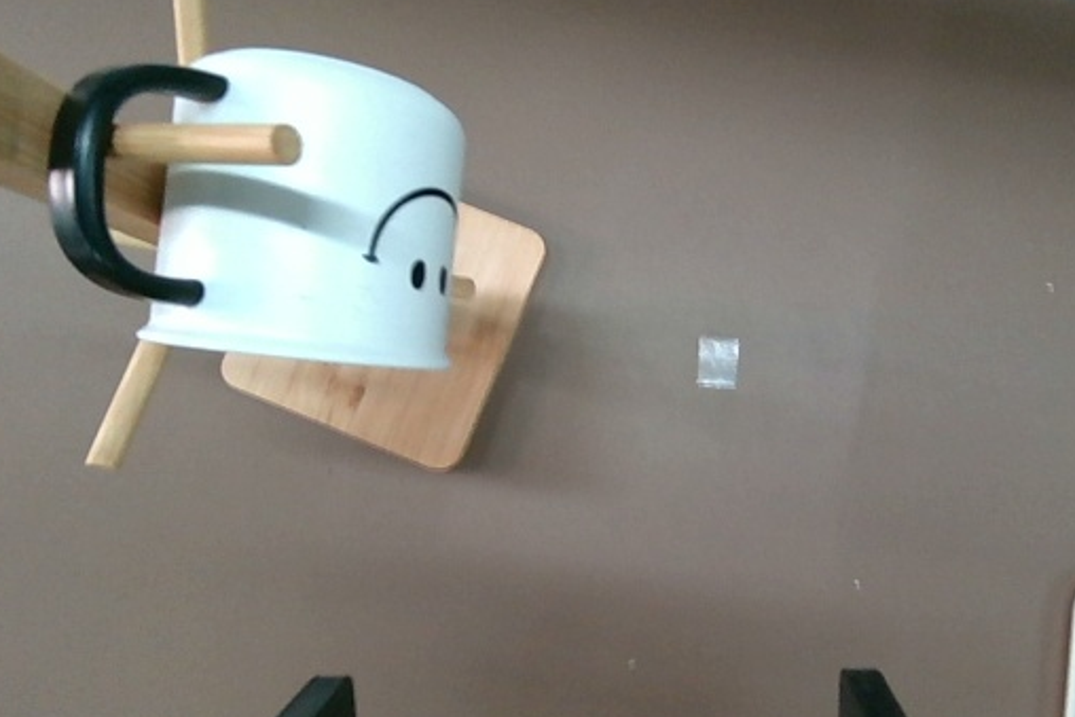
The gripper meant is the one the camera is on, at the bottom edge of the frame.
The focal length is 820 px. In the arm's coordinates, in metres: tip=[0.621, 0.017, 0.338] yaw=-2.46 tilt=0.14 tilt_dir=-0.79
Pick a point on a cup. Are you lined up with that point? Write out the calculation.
Cup: at (316, 256)
Where the gripper would land: (647, 511)
Error right in the picture ≈ -0.085 m
Error up in the picture ≈ 0.103 m
Picture right, in the arm's axes = (cos(yaw), sin(yaw)) = (cos(-2.46), sin(-2.46)) = (-0.777, -0.630)
Picture up, in the arm's axes = (-sin(yaw), cos(yaw)) = (0.630, -0.777)
Move = error right · picture right + error up · picture up = -0.085 · (-0.777, -0.630) + 0.103 · (0.630, -0.777) = (0.131, -0.026) m
Goal = tip + move = (0.621, 0.017) + (0.131, -0.026) = (0.752, -0.009) m
Distance to move = √(0.131² + (-0.026)²) = 0.134 m
Lined up (within 0.02 m)? 0.134 ≥ 0.02, so no
